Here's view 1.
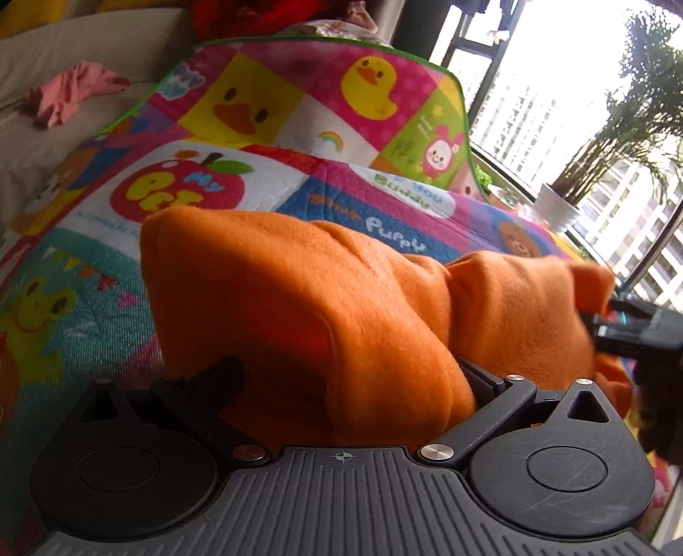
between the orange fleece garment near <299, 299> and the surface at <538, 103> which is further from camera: The surface at <538, 103>.
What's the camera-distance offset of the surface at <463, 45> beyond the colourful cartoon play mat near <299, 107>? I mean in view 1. 178.9 cm.
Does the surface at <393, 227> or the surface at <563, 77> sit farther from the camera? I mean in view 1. The surface at <563, 77>.
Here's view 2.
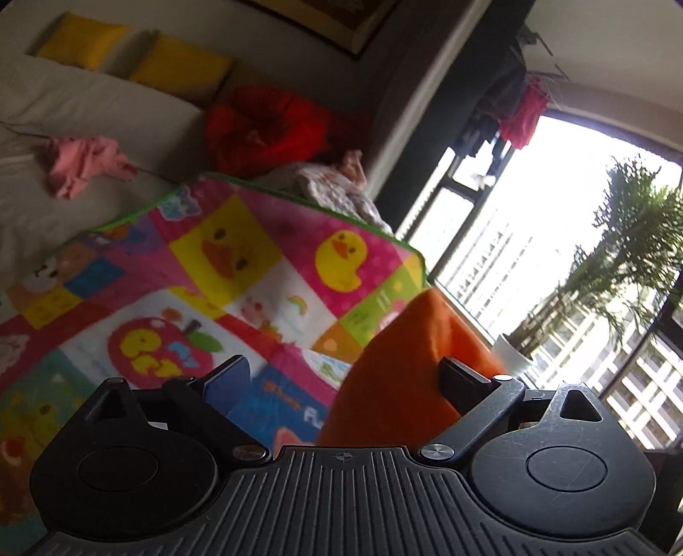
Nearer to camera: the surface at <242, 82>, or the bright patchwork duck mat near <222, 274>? The bright patchwork duck mat near <222, 274>.
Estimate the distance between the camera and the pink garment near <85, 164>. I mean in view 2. 60.0 cm.
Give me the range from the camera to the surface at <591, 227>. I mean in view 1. 164.1 cm.
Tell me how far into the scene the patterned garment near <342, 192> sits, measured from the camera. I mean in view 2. 89.0 cm.
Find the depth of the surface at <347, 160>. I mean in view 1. 57.0 cm.
